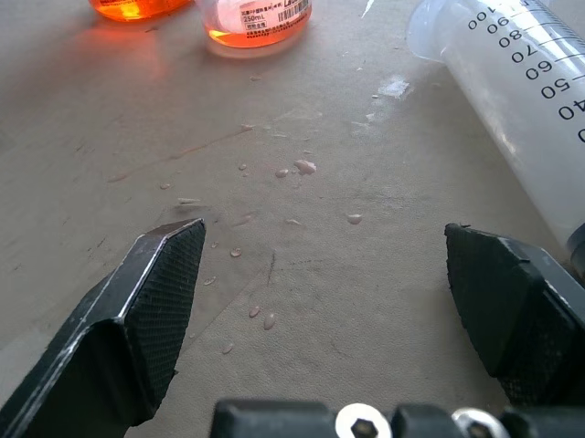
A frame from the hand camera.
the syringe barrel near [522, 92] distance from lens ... 11.9 centimeters
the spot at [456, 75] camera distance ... 14.6 centimeters
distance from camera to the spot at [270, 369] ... 9.6 centimeters
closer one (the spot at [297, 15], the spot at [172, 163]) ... the spot at [172, 163]
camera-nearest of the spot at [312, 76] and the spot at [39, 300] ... the spot at [39, 300]
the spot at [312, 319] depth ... 10.3 centimeters
